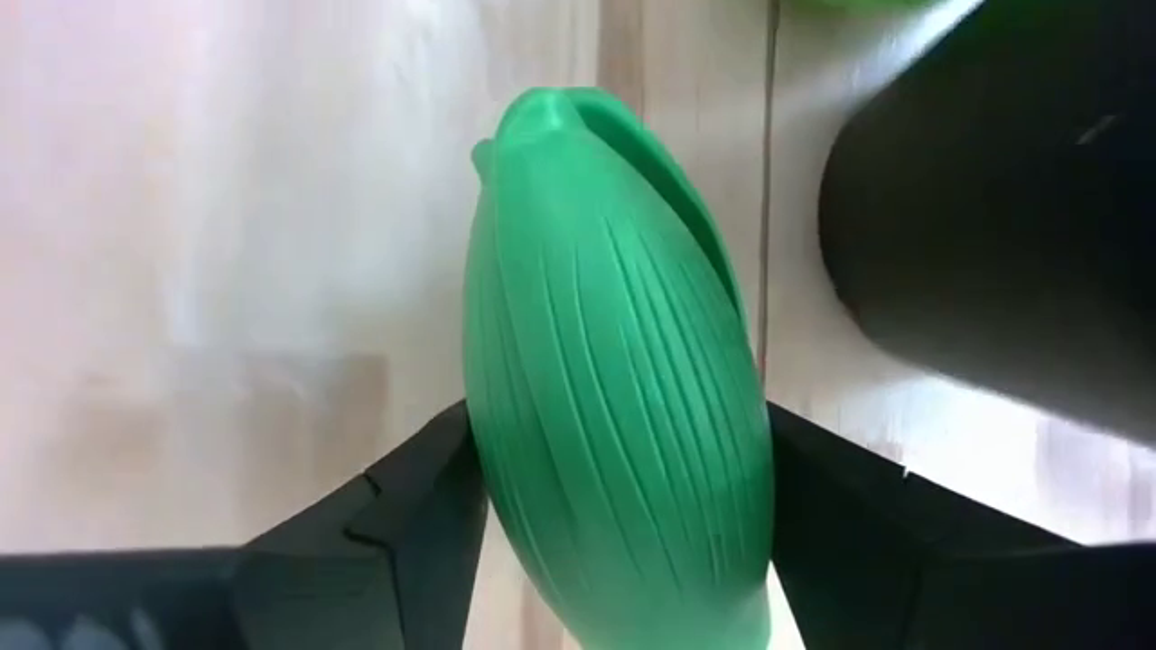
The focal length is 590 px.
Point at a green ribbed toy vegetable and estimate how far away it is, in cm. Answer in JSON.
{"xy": [611, 416], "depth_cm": 7.2}
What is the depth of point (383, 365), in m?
0.129
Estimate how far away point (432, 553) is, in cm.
6.9
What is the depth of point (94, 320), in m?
0.117
